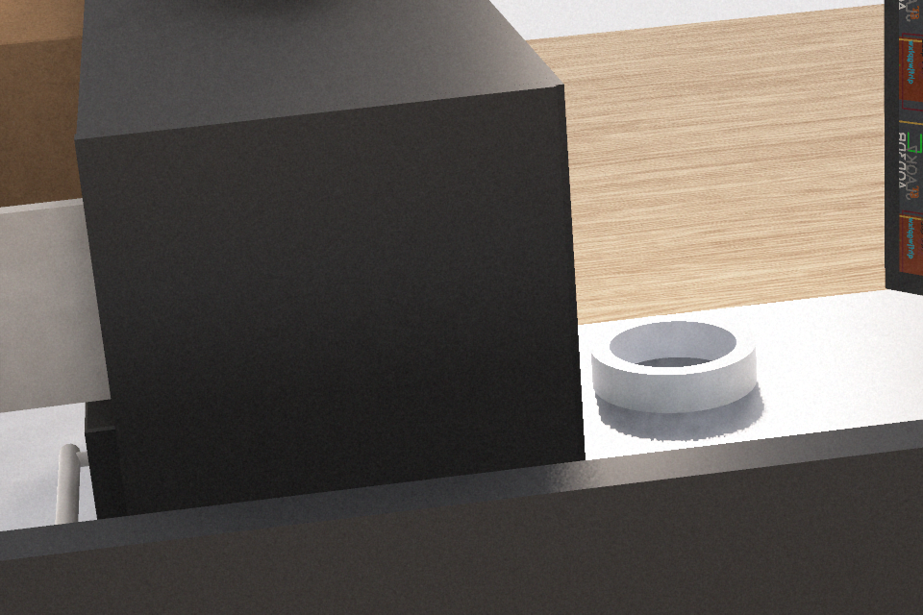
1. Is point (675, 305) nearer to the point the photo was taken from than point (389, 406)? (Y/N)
N
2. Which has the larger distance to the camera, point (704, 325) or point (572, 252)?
Point (704, 325)
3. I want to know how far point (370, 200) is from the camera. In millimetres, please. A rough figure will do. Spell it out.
Seven hundred twelve millimetres
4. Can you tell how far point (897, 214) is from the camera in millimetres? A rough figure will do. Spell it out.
One thousand one hundred one millimetres
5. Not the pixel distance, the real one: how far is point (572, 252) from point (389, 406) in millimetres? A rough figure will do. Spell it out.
Eighty-five millimetres
